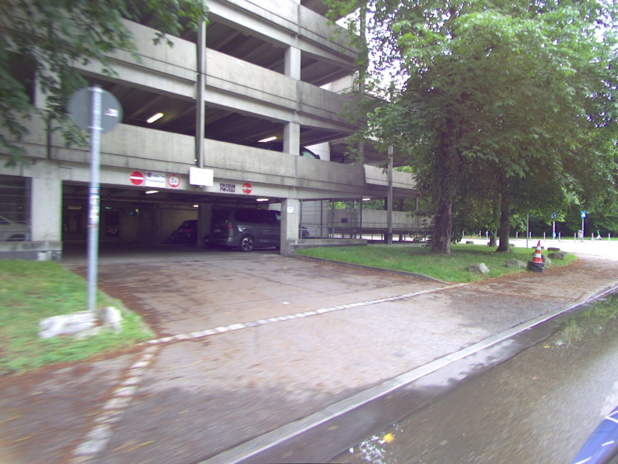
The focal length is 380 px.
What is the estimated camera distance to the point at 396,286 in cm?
870

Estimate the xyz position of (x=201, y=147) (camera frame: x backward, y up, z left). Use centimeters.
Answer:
(-1204, 257, 340)

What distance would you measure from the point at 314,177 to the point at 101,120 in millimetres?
10708

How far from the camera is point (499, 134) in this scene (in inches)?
406

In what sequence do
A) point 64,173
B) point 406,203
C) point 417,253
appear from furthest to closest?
1. point 406,203
2. point 417,253
3. point 64,173

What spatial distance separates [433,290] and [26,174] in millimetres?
10032

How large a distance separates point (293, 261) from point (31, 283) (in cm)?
740

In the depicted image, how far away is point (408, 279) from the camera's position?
31.9ft

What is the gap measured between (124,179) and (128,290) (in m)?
4.78

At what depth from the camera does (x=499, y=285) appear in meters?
9.54

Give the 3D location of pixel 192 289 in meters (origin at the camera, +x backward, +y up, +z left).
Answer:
(-7.49, -1.07, 2.26)

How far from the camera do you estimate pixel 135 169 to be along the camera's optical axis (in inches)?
435

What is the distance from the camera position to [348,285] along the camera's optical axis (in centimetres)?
861

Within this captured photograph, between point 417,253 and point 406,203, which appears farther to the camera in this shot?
point 406,203

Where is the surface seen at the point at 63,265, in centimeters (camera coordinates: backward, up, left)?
(-991, -82, 632)

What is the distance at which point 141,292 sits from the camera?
7097 millimetres

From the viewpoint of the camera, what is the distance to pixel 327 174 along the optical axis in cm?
1584

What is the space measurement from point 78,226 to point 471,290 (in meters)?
48.0

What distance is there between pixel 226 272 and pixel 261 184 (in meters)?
4.81

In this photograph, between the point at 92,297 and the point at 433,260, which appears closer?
the point at 92,297

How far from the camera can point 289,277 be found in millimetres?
9475

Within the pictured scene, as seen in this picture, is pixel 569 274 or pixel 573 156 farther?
pixel 573 156

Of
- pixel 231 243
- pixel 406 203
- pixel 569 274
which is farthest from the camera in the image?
pixel 406 203
